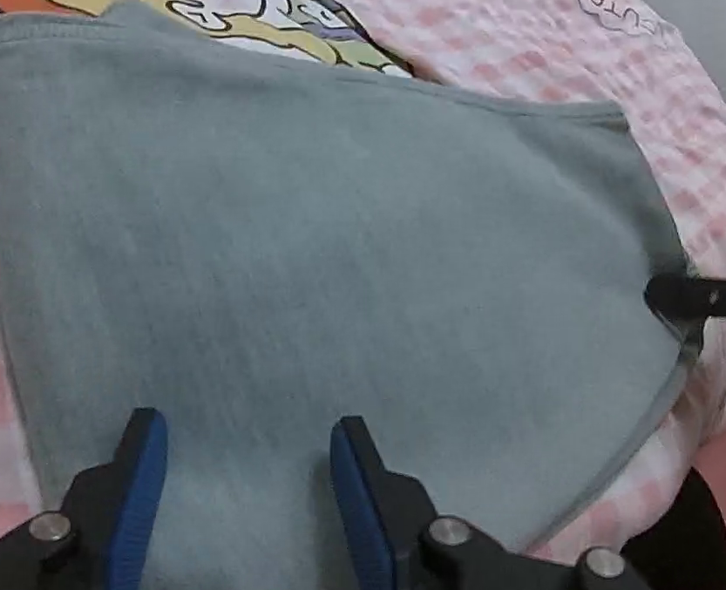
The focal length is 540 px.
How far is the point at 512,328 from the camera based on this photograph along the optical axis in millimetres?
174

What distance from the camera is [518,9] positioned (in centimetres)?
48.4

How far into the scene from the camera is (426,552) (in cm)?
7.8

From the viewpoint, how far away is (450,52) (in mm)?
342

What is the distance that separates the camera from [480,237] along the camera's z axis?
0.185m

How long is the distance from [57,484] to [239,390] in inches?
1.85

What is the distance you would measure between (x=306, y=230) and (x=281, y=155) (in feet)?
0.088

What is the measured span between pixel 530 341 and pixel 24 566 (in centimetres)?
15.9

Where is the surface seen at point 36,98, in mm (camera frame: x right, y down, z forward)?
(-88, -56, 121)

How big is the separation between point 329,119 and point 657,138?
0.405 meters

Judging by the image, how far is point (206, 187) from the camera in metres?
0.137

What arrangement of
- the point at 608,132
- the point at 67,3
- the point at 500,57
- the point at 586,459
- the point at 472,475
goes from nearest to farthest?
the point at 472,475
the point at 586,459
the point at 67,3
the point at 608,132
the point at 500,57

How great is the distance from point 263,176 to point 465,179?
0.267 feet

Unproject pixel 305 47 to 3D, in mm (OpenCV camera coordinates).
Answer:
(-24, -124, 248)

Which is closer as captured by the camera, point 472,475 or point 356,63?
point 472,475

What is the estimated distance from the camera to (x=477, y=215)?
0.189 m

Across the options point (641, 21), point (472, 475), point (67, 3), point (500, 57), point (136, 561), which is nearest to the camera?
point (136, 561)

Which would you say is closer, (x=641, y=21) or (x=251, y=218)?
(x=251, y=218)

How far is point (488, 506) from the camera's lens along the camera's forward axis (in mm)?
137

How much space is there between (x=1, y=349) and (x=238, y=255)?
0.208ft

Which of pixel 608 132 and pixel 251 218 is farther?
pixel 608 132

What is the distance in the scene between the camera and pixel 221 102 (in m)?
0.153

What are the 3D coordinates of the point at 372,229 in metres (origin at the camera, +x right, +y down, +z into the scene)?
(0.003, -0.019, 0.160)
